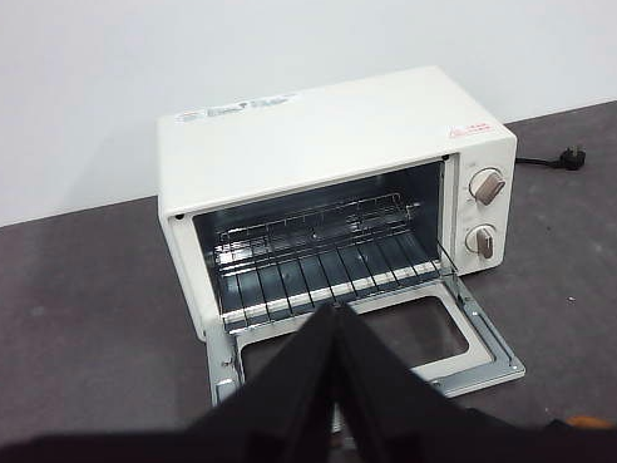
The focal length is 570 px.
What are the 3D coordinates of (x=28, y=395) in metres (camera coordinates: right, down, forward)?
(-0.303, 0.177, 0.643)

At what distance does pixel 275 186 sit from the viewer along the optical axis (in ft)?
1.762

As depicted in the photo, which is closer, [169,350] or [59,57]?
[169,350]

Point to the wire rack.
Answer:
(314, 245)

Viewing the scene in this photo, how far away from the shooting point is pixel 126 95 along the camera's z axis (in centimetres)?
83.4

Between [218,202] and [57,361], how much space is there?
30.7 centimetres

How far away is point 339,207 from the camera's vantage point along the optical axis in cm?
76.6

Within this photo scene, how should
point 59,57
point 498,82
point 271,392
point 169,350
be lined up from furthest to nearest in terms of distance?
point 498,82, point 59,57, point 169,350, point 271,392

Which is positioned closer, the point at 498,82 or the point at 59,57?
the point at 59,57

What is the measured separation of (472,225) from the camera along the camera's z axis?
24.46 inches

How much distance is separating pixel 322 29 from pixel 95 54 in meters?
0.321

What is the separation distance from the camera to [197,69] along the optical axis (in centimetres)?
83.2

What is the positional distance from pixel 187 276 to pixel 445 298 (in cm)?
27.9

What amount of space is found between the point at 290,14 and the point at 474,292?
46.7cm

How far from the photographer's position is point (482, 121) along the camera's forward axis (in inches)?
23.18

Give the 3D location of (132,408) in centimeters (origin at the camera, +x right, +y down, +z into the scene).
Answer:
(-18.3, 18.4, 61.4)

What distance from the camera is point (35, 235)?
88.2cm

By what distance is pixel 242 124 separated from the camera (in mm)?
645

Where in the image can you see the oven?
(325, 156)
